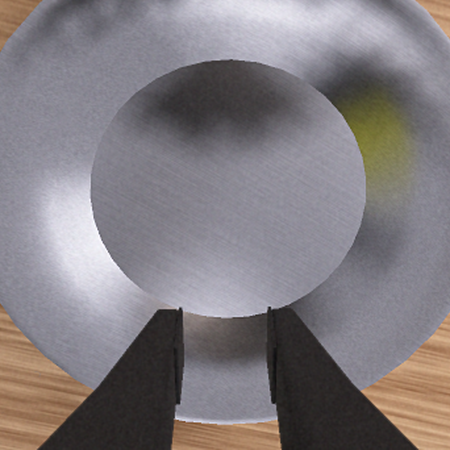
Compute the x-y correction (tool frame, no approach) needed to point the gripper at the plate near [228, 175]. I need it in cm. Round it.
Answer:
right: 0, up: 1
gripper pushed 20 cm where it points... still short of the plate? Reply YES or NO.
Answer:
NO
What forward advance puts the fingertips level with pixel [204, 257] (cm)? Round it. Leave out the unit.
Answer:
8
